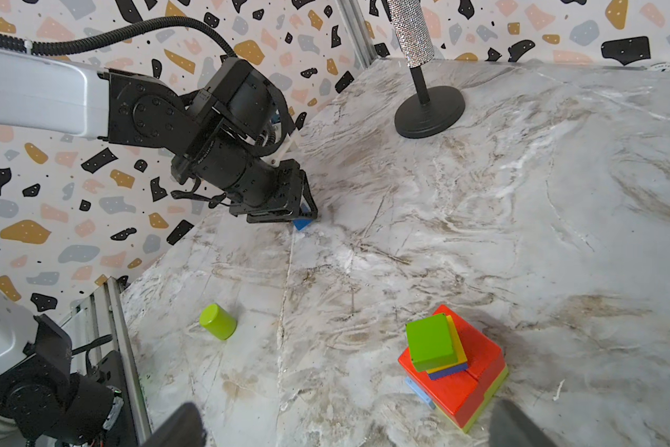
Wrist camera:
> Compared with the lime-green block at [215, 319], which side edge of the frame is the green block at [430, 340] farther from, left or right?
left
> After releasing the green block at [430, 340], which way in the camera image should the wrist move to get to the lime-green block at [215, 319], right or left?
left
